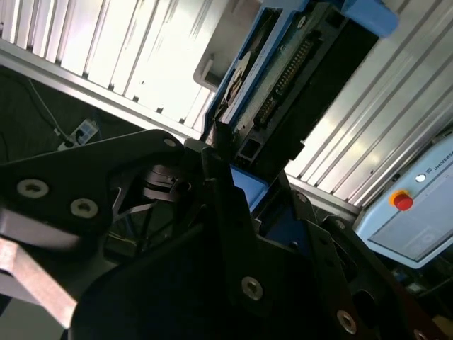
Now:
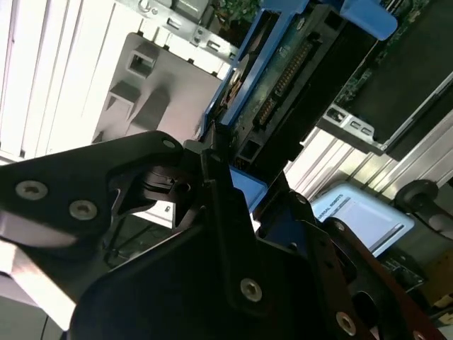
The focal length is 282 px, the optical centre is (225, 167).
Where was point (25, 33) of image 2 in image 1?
out of view
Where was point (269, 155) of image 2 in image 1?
moved
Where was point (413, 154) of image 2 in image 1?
out of view
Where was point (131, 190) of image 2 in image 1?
on the gripper
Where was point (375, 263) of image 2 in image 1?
on the gripper
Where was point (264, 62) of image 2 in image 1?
moved
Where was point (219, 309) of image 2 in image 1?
on the gripper
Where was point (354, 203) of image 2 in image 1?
out of view
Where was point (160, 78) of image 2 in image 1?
out of view
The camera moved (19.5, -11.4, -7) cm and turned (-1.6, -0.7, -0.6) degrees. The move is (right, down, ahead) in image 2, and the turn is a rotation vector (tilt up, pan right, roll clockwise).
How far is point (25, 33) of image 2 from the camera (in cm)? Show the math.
Same point in image 1: out of view, so can't triangulate
Depth by eye ~ 39.1 cm
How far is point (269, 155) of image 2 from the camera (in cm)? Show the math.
Same point in image 1: it moved, so can't triangulate
Depth by eye ~ 12.8 cm
